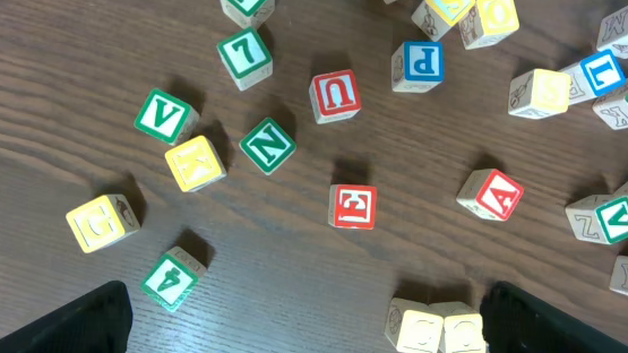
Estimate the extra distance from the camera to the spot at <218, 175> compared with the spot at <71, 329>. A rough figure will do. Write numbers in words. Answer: Eighteen centimetres
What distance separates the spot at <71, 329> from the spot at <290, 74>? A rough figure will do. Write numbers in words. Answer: Twenty-five centimetres
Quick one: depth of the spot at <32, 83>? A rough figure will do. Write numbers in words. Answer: Twenty-seven centimetres
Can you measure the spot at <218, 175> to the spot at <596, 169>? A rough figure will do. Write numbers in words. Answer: Thirty-one centimetres
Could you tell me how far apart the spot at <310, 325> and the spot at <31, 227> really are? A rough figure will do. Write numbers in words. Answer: Twenty-two centimetres
